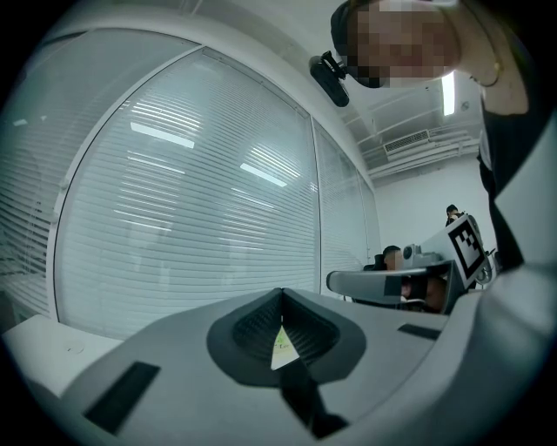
Prompt: Identify whichever of the spot at pixel (393, 167) and the spot at pixel (370, 155) lies farther from the camera.
Options: the spot at pixel (370, 155) | the spot at pixel (393, 167)
Response: the spot at pixel (370, 155)

Prompt: Give the depth of the spot at pixel (218, 298) relative to the camera.
Options: 0.6 m | 0.4 m
Response: 0.4 m

Prompt: Estimate how far from the lens the spot at pixel (365, 197) is.
Options: 0.9 m | 1.7 m
Response: 1.7 m

Prompt: Can you tell how far the spot at pixel (384, 162) is from the camera?
Options: 1.4 m | 2.1 m | 4.8 m | 3.2 m
Response: 2.1 m

Prompt: Range to the spot at pixel (391, 177)?
Options: 2.1 m | 8.8 m | 4.3 m
Response: 2.1 m

Prompt: Depth reading at the spot at pixel (387, 230)?
Options: 2.0 m | 7.1 m | 13.3 m | 3.8 m
Response: 2.0 m

